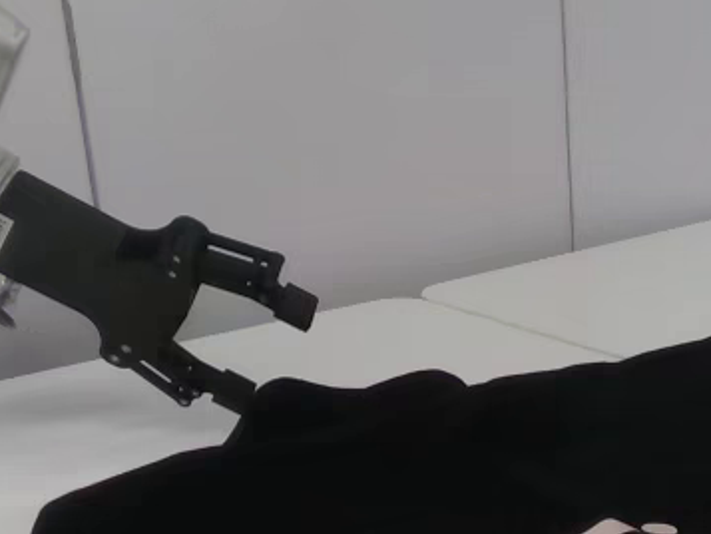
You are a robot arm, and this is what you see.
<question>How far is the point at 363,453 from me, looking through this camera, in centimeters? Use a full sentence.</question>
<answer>The point at 363,453 lies at roughly 56.0 centimeters from the camera.</answer>
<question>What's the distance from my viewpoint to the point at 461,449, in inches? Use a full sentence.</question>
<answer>The distance from the camera to the point at 461,449 is 21.9 inches.</answer>
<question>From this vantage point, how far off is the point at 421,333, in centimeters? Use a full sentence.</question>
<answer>The range from the camera to the point at 421,333 is 79.0 centimeters.</answer>
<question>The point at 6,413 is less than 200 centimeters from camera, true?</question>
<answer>yes</answer>
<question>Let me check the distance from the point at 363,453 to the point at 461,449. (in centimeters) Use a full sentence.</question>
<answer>A straight line from the point at 363,453 to the point at 461,449 would be 4.5 centimeters long.</answer>
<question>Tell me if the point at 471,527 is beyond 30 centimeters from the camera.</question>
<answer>yes</answer>
